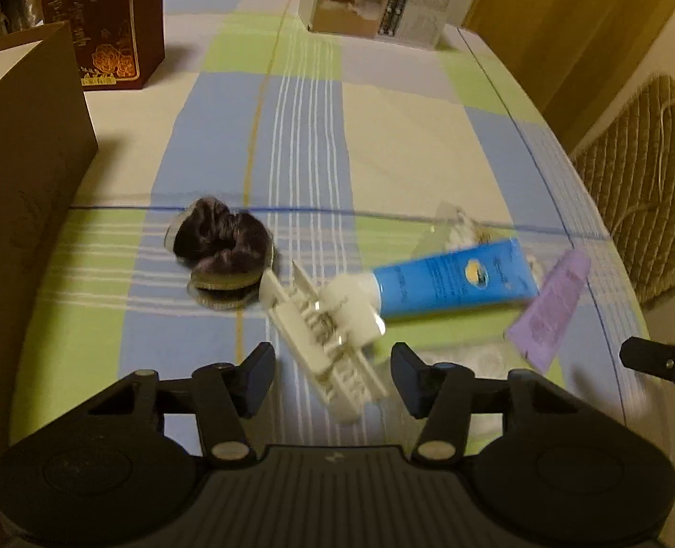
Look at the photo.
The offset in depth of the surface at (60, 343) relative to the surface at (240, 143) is -94 mm.
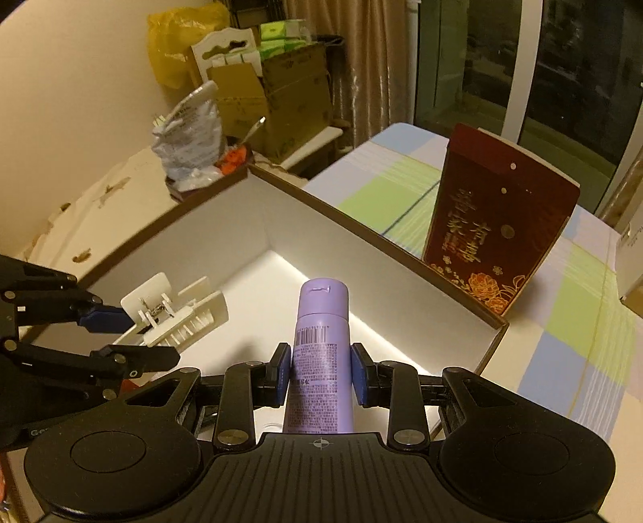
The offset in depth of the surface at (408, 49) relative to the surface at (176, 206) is 887 mm.
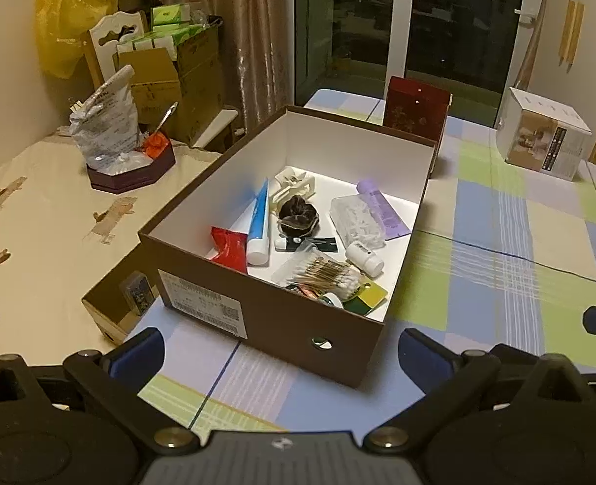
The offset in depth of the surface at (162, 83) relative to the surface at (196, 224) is 667 mm.
